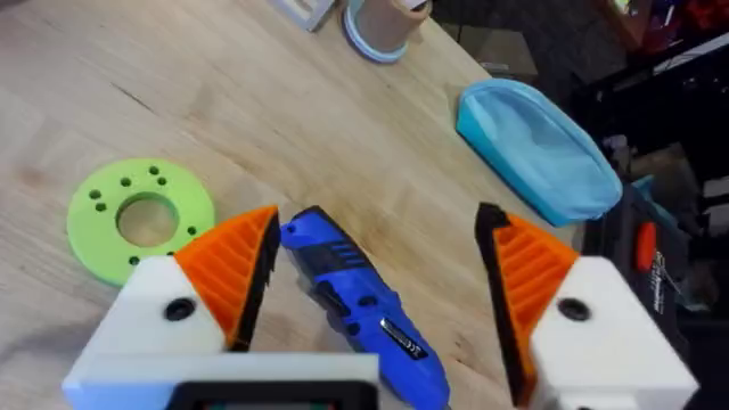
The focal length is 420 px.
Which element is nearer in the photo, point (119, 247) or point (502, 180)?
point (119, 247)

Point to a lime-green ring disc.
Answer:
(140, 216)

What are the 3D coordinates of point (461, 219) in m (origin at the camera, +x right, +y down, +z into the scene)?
(0.103, 0.023, 0.462)

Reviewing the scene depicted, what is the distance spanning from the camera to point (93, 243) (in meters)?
0.257

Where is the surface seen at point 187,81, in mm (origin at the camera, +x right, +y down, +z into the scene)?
(-146, -94, 333)

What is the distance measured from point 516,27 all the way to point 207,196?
2.381 m

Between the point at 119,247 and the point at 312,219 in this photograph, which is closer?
the point at 119,247

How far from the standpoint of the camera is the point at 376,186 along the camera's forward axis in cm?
41.0

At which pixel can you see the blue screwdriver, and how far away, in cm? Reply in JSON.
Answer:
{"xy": [362, 301], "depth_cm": 33.1}

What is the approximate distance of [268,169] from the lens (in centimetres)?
35.2

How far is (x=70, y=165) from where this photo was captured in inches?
10.87

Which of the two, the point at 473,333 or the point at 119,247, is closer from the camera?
the point at 119,247

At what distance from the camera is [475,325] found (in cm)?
43.5

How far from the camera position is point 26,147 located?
10.46 inches

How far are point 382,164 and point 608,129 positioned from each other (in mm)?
2437

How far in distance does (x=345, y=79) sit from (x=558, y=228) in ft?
1.144

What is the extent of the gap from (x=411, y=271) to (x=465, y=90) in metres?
0.226

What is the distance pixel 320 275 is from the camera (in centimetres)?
32.4

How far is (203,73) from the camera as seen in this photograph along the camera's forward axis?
343 millimetres
